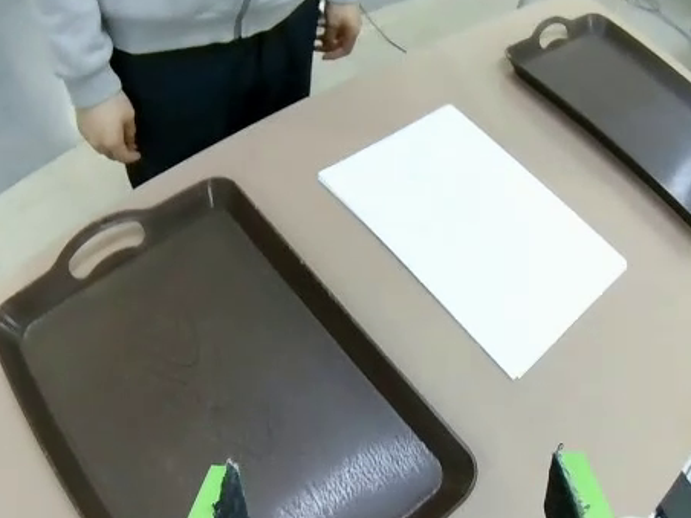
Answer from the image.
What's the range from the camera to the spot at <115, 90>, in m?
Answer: Depth: 0.673 m.
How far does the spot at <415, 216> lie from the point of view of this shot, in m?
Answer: About 0.579 m from the camera.
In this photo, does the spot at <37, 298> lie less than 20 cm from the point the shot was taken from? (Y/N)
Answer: N
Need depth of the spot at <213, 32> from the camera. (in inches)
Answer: Close to 26.5 in.
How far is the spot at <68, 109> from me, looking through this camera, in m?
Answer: Roughly 1.795 m from the viewpoint.
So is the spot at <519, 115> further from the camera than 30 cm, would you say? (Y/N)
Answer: Y
